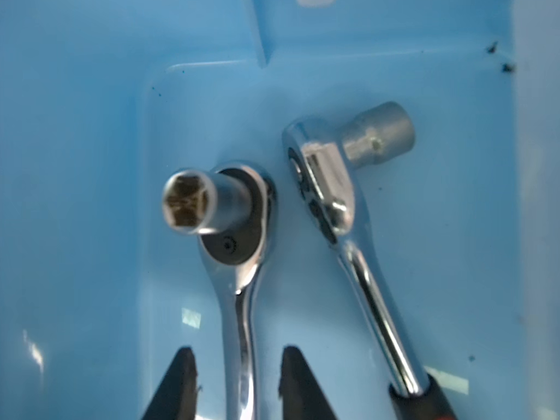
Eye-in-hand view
- How would the gripper need to translate, in its own coordinates, for its tips to touch the ratchet located at (238,249)?
- Shift 0.3 centimetres to the right, 1.0 centimetres up and 3.3 centimetres forward.
